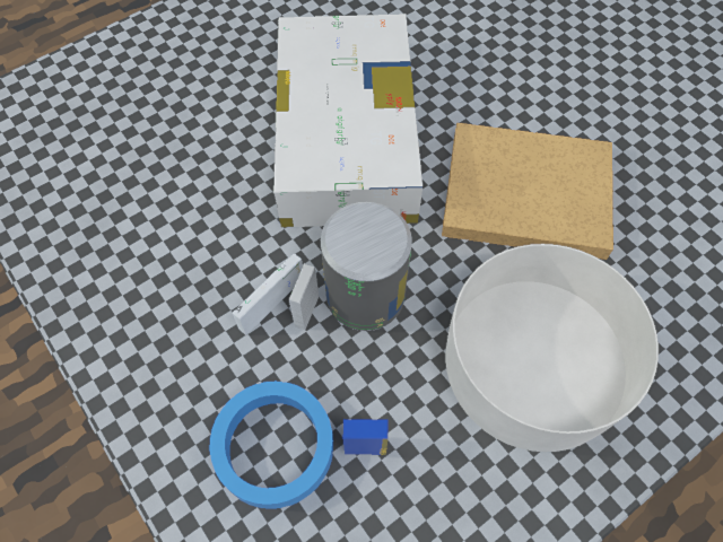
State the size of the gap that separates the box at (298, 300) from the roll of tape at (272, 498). Approximately 59 millimetres.
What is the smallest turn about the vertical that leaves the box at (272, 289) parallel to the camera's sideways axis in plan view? Approximately 49 degrees.
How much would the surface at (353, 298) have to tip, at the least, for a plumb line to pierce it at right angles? Approximately 90 degrees.
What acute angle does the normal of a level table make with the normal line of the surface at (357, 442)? Approximately 88 degrees.
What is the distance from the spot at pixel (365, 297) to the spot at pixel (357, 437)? Approximately 112 millimetres.
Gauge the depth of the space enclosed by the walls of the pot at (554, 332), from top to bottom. Approximately 66 millimetres.
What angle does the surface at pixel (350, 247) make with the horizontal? Approximately 0 degrees.
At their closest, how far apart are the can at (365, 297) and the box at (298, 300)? Approximately 7 millimetres.
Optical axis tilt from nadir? Approximately 28 degrees.
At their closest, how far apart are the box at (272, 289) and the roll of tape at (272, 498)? Approximately 57 millimetres.
